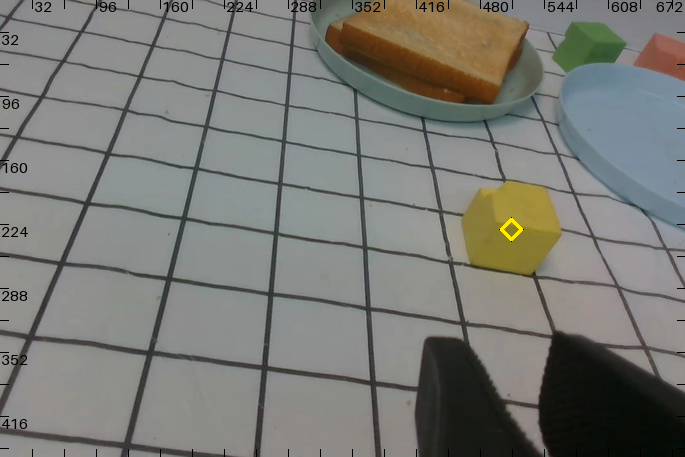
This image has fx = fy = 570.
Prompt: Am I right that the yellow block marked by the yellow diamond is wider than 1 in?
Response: yes

